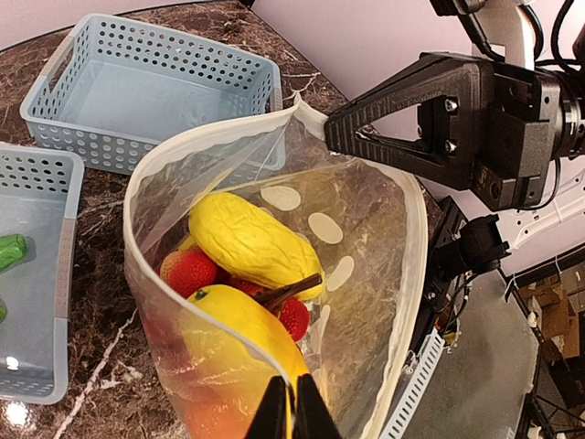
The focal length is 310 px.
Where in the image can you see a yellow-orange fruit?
(240, 331)

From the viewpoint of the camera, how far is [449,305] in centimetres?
50.4

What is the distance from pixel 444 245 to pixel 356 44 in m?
0.469

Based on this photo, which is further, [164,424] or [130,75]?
[130,75]

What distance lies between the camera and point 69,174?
0.818 ft

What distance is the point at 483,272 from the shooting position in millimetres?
433

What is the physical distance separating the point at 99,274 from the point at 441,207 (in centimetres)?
67.2

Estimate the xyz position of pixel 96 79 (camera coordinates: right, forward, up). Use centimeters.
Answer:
(-27.0, 36.4, 20.4)

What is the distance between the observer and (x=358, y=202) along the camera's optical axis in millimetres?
186

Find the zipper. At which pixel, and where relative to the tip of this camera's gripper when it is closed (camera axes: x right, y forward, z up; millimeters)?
(413, 274), offset (67, 65, 25)

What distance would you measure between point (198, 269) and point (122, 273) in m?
0.156

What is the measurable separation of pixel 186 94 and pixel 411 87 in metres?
0.386

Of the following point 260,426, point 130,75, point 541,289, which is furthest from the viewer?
point 541,289

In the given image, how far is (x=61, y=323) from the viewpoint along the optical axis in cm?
17.9

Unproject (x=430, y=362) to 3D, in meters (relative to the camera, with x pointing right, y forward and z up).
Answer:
(0.234, 0.430, -0.225)

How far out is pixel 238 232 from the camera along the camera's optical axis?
181 mm

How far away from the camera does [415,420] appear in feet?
1.216

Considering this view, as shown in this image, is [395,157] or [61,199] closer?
[395,157]

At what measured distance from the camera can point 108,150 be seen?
284mm
